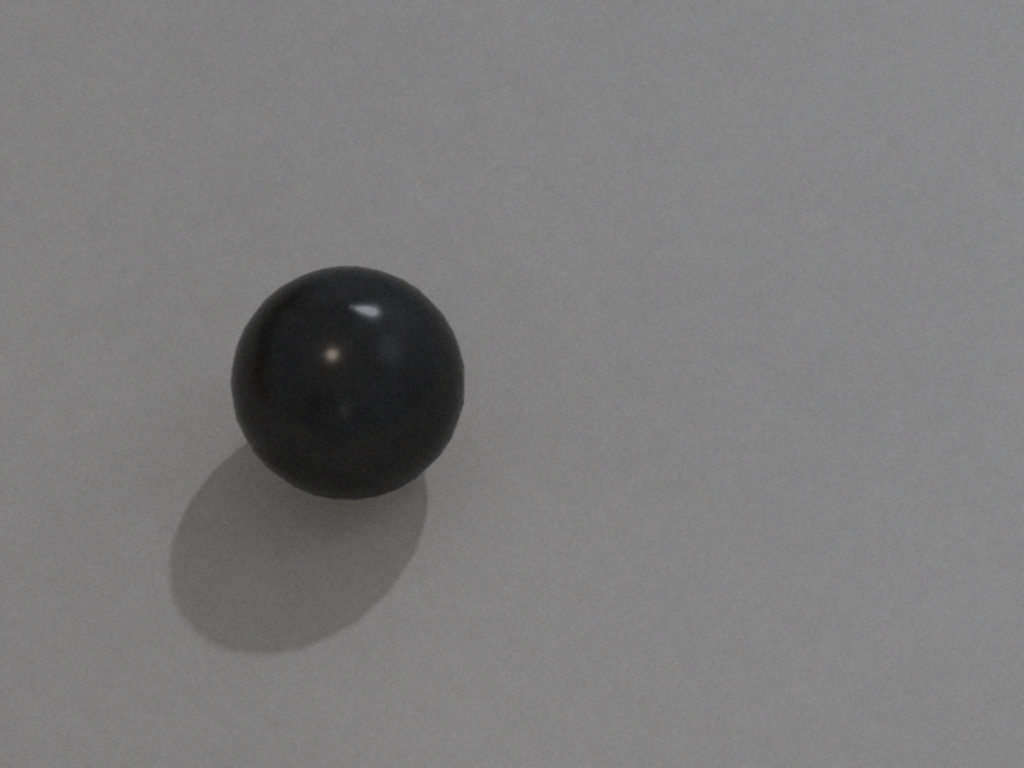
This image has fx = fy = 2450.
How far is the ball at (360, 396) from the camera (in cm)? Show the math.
True size ≈ 3.9 cm
Opposite edges: (264, 300), (429, 465)
Apparent size = sqrt((429 - 264)^2 + (465 - 300)^2) = 233 px
Depth = focal length * true size / apparent size = 2450 * 3.9 / 233 = 41.0 cm
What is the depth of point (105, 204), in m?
0.471
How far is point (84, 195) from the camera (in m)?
0.473
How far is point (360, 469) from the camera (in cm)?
40.4
